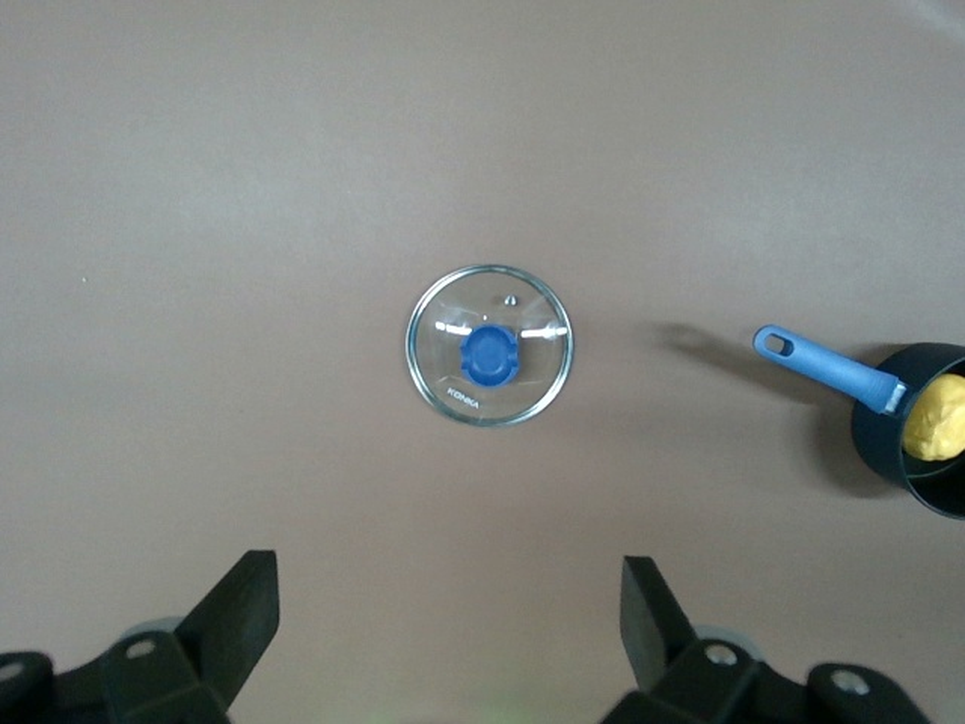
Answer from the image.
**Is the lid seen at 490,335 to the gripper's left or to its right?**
right

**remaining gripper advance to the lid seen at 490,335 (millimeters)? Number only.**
405

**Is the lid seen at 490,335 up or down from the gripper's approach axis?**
up

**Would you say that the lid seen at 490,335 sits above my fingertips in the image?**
yes

